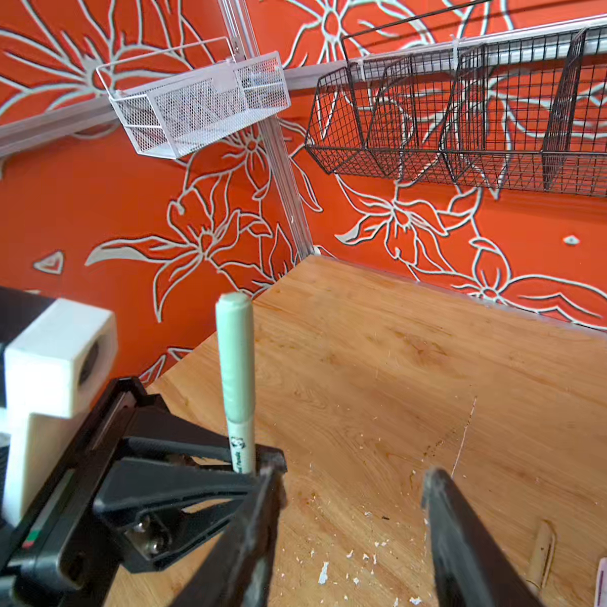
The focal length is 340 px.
Relative move from jaws to the pale green pen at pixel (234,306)?
(1) right 4.0cm, up 3.0cm, forward 4.4cm
(2) left 4.0cm, down 3.0cm, forward 4.4cm
(3) left 4.0cm, up 3.0cm, forward 4.4cm
(4) right 4.0cm, down 3.0cm, forward 4.4cm
3
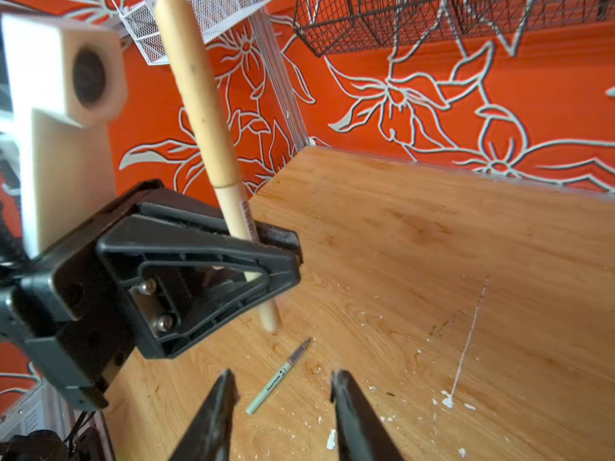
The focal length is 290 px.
Relative move from jaws to the tan pen at pixel (176,19)?
(1) right 3.1cm, down 9.8cm, forward 4.3cm
(2) left 3.1cm, up 9.8cm, forward 4.3cm
(3) left 3.1cm, down 9.8cm, forward 4.3cm
(4) right 3.1cm, up 9.8cm, forward 4.3cm
2
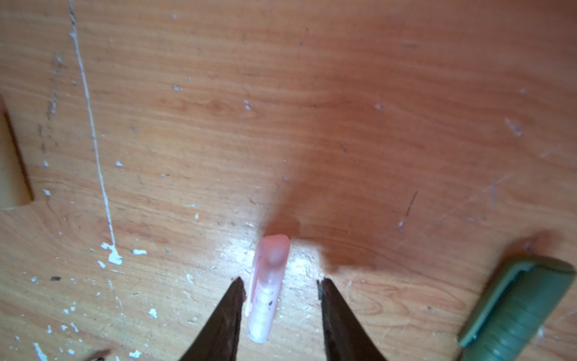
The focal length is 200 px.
Relative move from jaws to the pink pen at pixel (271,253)?
left 0.4cm, up 1.2cm, forward 0.9cm
